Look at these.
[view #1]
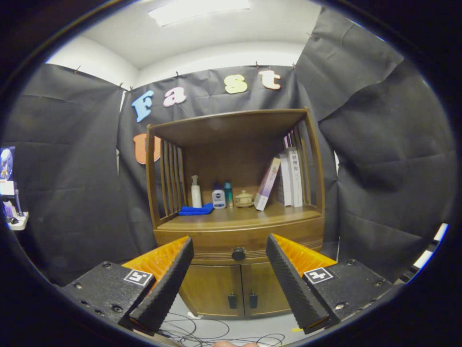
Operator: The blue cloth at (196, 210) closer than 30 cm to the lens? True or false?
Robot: False.
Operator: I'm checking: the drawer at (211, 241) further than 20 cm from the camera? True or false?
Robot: True.
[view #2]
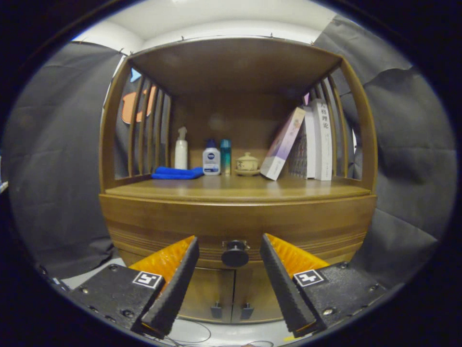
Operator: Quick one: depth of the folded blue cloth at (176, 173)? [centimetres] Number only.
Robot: 43.7
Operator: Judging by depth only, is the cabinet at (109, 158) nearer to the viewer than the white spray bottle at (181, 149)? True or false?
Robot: True.
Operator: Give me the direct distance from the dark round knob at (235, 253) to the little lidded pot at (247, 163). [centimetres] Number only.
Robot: 35.0
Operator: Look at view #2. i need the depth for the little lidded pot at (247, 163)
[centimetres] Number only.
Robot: 48.3
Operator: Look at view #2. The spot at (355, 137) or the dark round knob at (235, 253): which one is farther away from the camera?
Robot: spot at (355, 137)
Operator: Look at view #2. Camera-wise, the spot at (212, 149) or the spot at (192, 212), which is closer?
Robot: spot at (192, 212)
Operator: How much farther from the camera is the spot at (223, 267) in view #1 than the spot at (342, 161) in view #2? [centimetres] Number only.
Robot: 9.0
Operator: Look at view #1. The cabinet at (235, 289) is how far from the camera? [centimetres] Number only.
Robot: 39.8
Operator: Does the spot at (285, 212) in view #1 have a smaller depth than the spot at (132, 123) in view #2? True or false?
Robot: False.
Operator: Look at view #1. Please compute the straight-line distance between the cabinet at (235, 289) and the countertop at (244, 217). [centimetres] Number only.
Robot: 32.7
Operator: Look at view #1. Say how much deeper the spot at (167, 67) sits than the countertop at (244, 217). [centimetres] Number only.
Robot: 95.1
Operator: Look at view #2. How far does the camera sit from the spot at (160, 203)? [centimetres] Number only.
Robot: 22.2
